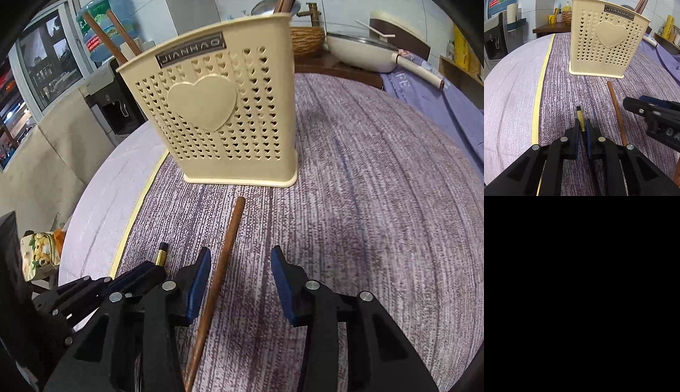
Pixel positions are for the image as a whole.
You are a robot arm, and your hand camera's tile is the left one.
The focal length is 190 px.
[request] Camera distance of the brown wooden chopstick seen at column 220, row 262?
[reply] It's 15.0 cm away.
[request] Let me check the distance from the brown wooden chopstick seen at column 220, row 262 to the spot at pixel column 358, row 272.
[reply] 11.5 cm
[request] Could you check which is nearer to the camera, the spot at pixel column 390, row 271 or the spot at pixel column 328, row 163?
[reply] The spot at pixel column 390, row 271 is nearer the lens.
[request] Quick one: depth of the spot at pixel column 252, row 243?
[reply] Its depth is about 15.8 cm.
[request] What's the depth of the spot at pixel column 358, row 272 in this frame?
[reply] Depth: 12.0 cm.
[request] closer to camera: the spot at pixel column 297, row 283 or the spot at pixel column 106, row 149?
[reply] The spot at pixel column 297, row 283 is nearer the lens.
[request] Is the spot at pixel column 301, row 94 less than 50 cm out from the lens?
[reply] Yes.
